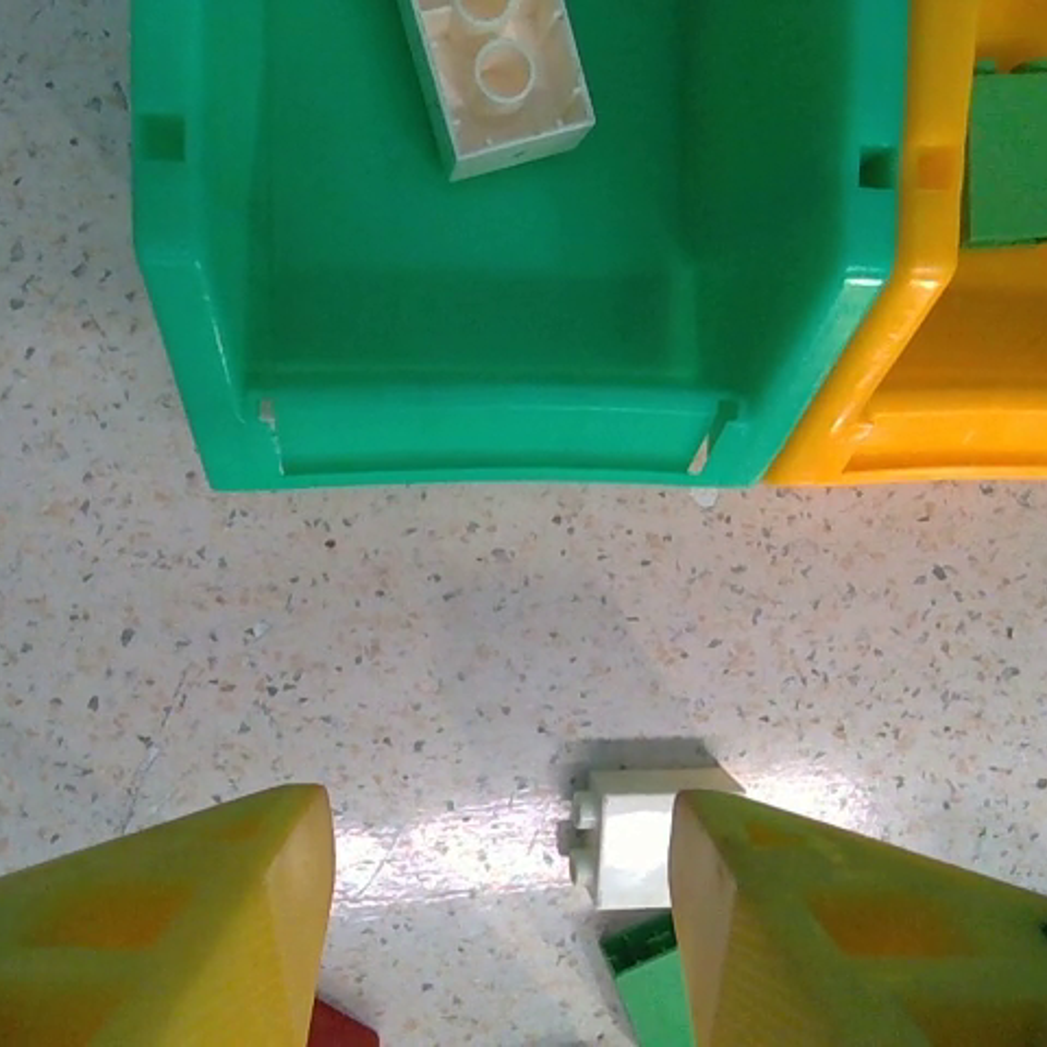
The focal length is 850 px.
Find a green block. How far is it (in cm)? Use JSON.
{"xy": [1024, 186], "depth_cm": 20.4}
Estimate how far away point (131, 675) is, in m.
0.208
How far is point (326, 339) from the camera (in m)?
0.201
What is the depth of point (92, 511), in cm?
20.2
